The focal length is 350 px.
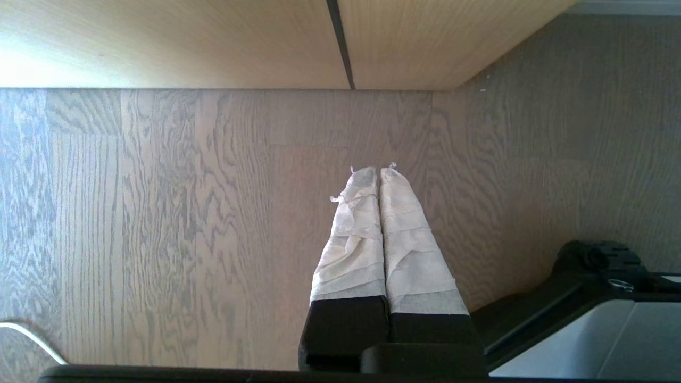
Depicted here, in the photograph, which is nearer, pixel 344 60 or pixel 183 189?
pixel 344 60

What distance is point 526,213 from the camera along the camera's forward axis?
563 millimetres

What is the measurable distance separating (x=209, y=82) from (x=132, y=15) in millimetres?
248

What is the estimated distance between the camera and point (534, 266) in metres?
0.57

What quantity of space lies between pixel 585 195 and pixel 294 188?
1.563 feet

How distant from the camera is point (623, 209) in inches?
21.67

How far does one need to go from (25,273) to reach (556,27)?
3.335 feet

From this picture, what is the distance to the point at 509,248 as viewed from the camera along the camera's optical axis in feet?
1.88

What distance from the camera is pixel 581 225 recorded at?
55.8cm

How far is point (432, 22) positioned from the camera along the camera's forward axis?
0.26 metres

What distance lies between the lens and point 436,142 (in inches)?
22.02

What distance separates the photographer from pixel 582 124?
53.9cm

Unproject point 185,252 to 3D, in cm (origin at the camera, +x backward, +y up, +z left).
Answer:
(-61.0, -9.8, 27.5)

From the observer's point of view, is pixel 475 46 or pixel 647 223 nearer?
pixel 475 46

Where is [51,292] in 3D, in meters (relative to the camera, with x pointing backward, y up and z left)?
(-0.641, -0.179, 0.543)

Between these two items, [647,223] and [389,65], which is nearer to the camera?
[389,65]

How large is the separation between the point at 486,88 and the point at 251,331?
57.7 centimetres
